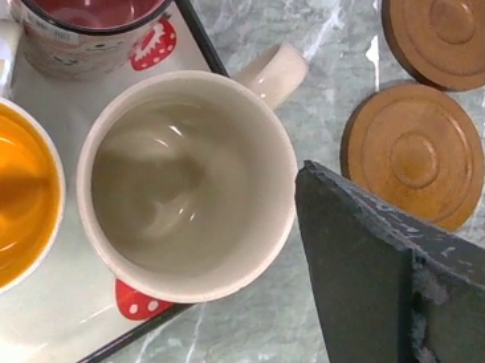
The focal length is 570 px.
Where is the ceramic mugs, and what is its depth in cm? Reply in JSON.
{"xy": [187, 183], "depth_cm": 35.4}
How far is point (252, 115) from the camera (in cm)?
24.8
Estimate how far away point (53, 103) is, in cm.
36.2
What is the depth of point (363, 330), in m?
0.101
